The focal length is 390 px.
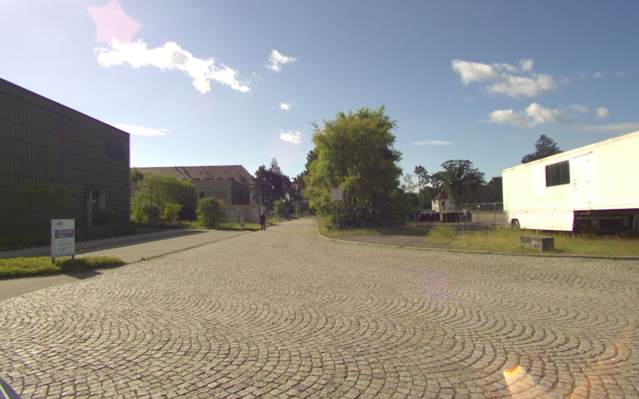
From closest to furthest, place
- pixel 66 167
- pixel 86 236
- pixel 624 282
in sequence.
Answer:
pixel 624 282 < pixel 86 236 < pixel 66 167

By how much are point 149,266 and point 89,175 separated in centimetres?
2924

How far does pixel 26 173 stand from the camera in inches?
1078

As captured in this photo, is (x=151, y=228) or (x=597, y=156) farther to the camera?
(x=151, y=228)

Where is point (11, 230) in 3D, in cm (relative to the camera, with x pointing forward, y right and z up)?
(2284, -1841, -179)

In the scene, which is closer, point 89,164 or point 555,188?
point 555,188

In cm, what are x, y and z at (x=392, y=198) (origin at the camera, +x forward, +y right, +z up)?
(2813, 523, 7)

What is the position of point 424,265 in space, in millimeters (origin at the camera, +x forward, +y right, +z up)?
(11137, 2980, -1834)

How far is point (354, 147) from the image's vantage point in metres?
26.6

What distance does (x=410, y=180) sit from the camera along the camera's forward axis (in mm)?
25911

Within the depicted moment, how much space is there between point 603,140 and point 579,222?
159 inches

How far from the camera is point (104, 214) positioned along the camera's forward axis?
31.8 meters

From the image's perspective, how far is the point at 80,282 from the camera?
853cm

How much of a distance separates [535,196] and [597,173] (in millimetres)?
4619

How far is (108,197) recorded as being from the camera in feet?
126

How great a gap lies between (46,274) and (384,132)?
28.4 meters

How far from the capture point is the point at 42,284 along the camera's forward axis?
822 cm

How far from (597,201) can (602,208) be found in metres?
0.80

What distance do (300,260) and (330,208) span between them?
55.1 feet

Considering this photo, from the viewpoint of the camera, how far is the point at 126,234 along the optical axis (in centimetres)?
2757

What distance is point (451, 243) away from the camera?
16469 mm

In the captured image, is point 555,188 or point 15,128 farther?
point 15,128

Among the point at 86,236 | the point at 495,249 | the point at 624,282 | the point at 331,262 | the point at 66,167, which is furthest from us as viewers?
the point at 66,167
